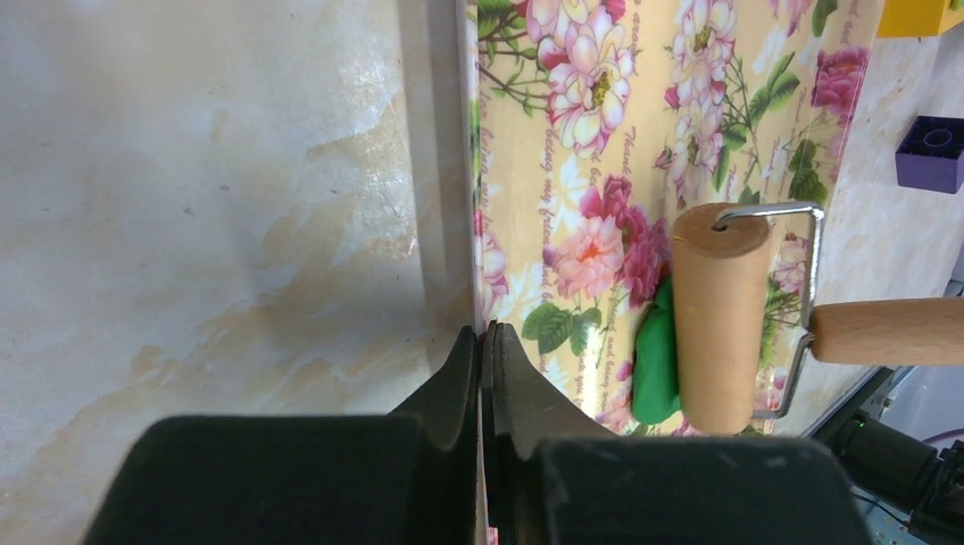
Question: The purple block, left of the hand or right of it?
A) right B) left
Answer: A)

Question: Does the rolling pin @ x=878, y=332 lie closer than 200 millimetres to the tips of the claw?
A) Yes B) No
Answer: A)

